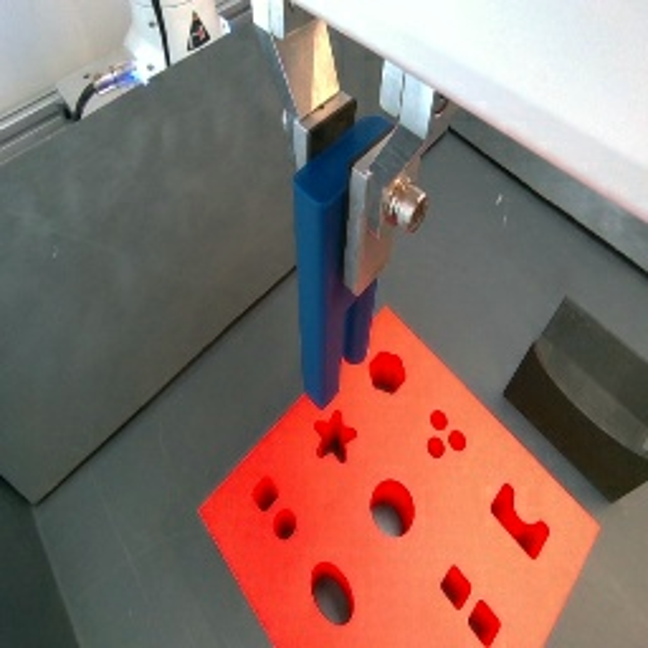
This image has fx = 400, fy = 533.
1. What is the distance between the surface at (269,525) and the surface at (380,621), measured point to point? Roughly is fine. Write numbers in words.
four inches
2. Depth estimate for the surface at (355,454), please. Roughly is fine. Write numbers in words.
thirteen inches
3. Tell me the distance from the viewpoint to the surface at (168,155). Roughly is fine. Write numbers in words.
sixteen inches
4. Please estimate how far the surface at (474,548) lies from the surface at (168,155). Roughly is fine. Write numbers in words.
sixteen inches
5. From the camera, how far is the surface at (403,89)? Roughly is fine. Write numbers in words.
four inches
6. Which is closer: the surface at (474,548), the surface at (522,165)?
the surface at (474,548)
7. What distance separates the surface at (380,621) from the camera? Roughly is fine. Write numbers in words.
eleven inches
